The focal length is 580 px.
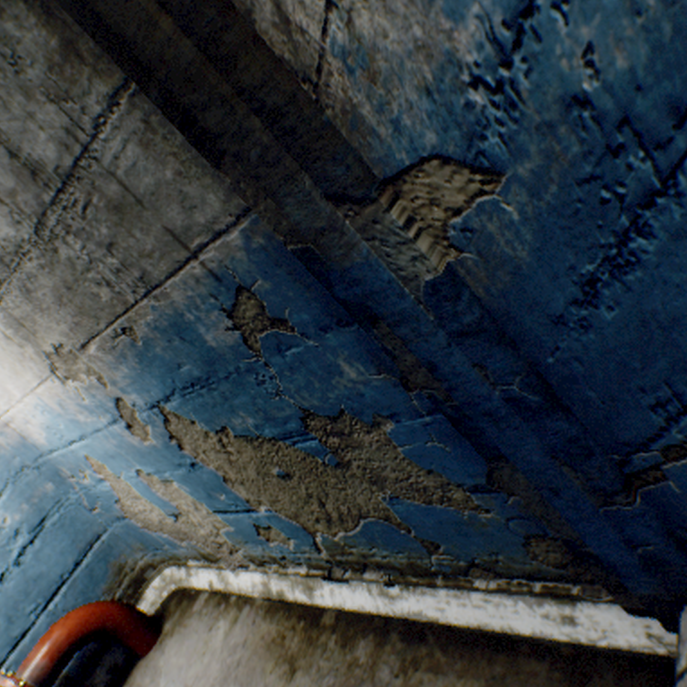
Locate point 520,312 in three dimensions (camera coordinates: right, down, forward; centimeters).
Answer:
(33, -6, 111)

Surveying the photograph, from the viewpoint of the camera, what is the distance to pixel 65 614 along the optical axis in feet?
11.5

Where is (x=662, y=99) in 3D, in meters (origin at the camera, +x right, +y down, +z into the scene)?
(0.41, -0.32, 0.76)

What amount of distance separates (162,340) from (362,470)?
0.74 m

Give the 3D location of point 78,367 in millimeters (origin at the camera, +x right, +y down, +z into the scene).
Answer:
(-1052, 94, 2218)

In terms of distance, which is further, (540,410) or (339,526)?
(339,526)

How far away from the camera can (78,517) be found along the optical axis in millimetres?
3654

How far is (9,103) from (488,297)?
1161mm

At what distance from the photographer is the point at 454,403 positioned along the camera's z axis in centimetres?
132

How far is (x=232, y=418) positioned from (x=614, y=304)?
1.29m

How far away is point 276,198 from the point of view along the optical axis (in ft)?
3.51

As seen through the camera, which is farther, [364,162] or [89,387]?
[89,387]

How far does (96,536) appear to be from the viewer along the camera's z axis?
3.71 meters

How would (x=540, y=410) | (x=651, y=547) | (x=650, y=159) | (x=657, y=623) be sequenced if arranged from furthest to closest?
(x=657, y=623)
(x=651, y=547)
(x=540, y=410)
(x=650, y=159)

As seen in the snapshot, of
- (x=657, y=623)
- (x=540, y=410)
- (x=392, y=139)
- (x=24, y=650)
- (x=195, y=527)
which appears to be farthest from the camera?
(x=24, y=650)

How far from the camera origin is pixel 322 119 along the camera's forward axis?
97 cm

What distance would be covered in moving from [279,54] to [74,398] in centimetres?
202

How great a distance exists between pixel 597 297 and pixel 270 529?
1934 mm

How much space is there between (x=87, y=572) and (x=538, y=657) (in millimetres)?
2905

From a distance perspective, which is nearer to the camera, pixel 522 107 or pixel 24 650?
pixel 522 107

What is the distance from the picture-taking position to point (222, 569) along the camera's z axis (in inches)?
131

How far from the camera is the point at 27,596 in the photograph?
339 cm

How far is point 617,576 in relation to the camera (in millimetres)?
1496
